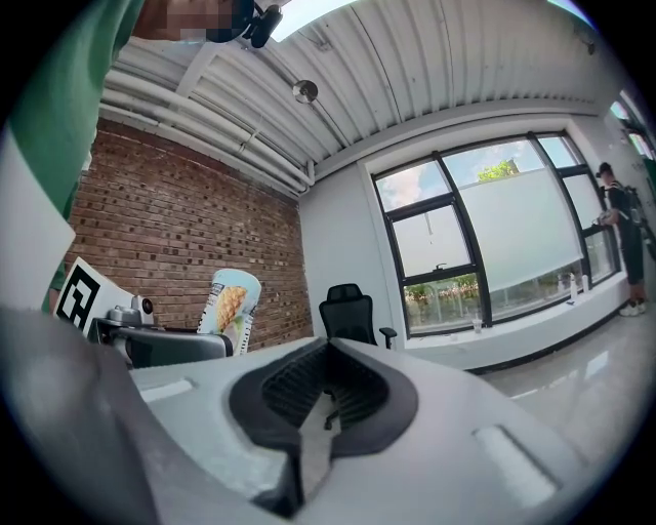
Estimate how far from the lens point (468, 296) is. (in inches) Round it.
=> 51 in
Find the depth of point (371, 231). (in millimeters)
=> 1628 mm
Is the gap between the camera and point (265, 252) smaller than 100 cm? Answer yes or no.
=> no
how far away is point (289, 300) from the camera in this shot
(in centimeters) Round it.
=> 169 cm
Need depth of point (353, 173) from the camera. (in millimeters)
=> 1808 mm
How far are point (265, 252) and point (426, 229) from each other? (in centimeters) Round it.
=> 180 cm
